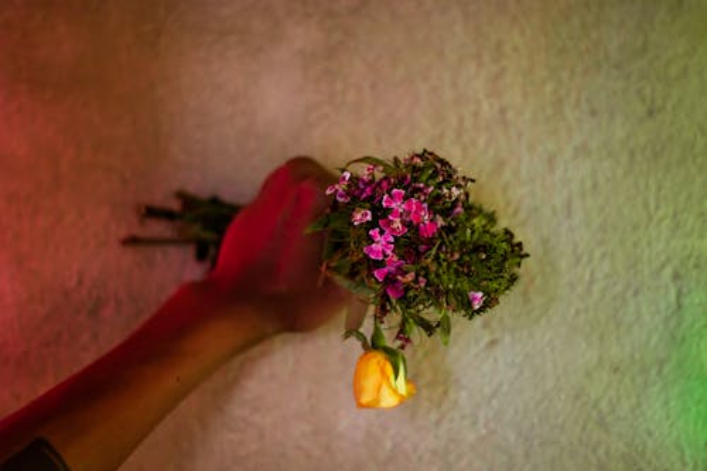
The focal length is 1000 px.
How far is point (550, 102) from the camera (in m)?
0.844
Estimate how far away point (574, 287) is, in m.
0.852
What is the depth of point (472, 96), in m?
0.834
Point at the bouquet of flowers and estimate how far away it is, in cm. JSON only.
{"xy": [390, 258], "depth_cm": 55.6}
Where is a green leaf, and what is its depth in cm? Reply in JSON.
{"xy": [372, 163], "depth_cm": 59.9}
